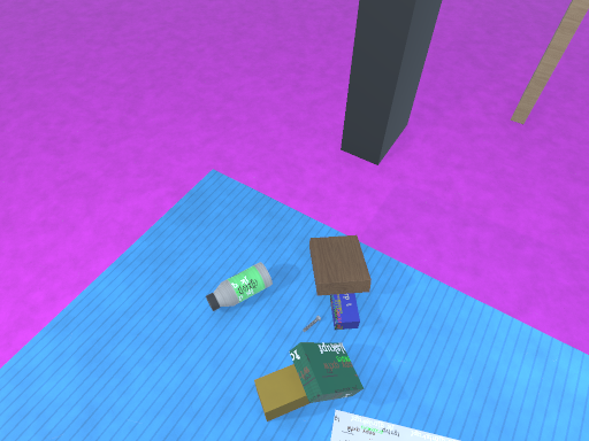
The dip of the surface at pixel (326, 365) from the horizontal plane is 44 degrees.
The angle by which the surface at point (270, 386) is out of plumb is 90 degrees.
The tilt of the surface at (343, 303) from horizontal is 0 degrees.
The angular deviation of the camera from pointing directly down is 38 degrees.
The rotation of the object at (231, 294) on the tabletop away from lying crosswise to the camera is 32 degrees.
